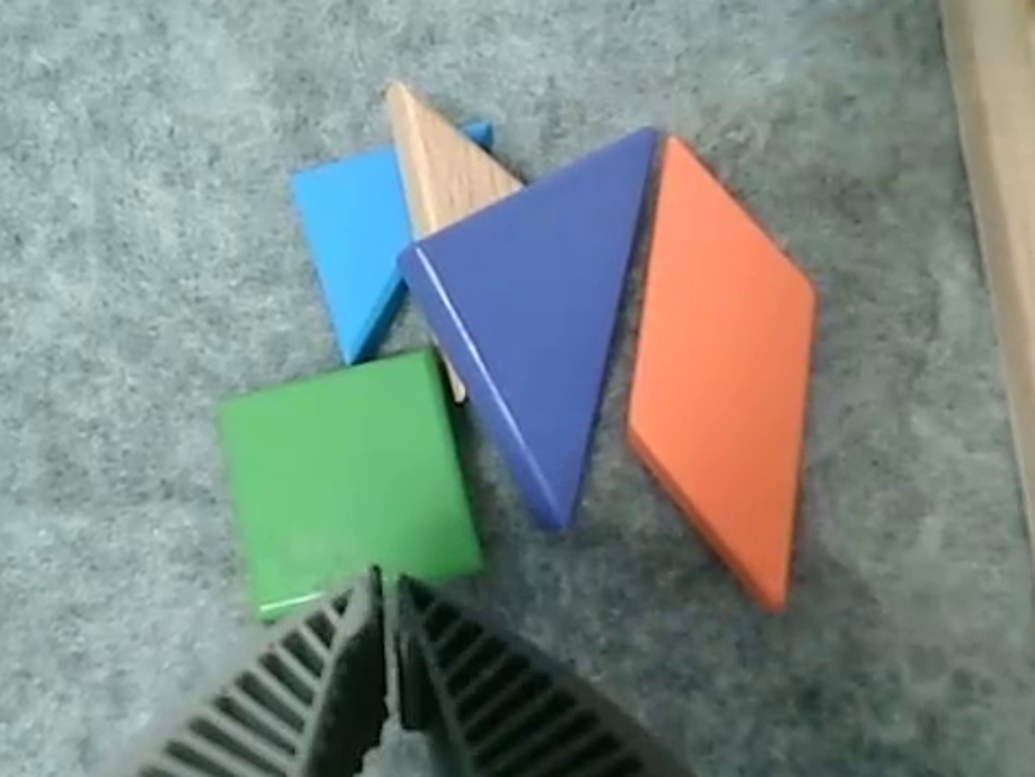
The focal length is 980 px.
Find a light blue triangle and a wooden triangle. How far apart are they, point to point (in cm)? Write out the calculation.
Light blue triangle: at (350, 232), depth: about 15.7 cm
Wooden triangle: at (442, 162), depth: about 14.8 cm
Offset in the image plane: about 1.7 cm
Depth offset = 15.7 - 14.8 = 0.9 cm
Total distance = sqrt(offset in the image plane^2 + depth offset^2) = sqrt(1.7^2 + 0.9^2) = 1.9 cm
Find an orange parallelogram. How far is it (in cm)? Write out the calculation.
Pixel: (726, 363)
Opposite edges: (634, 363), (808, 382)
Size in pixels = sqrt((808 - 634)^2 + (382 - 363)^2) = 175 px
Real size: about 2.5 cm
Depth = focal length * real size / size in pixels = 980 * 2.5 / 175 = 14.0 cm
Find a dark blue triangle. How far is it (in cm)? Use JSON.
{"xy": [542, 321], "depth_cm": 14.3}
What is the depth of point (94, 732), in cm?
15.3
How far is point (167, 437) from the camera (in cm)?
16.2
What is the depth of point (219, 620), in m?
0.155
